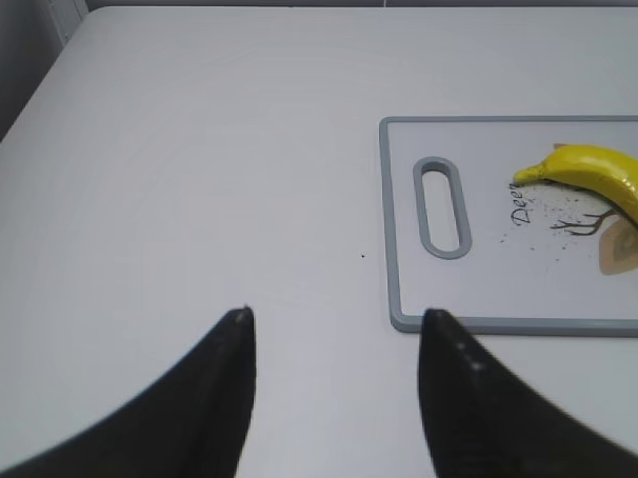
<question>What is the lateral distance, with direction, from the gripper tips to the banana at (604, 172)?</question>
<answer>218 mm to the right.</answer>
<question>How far must you still advance to be level with the banana at (604, 172)?</question>
<answer>301 mm.</answer>
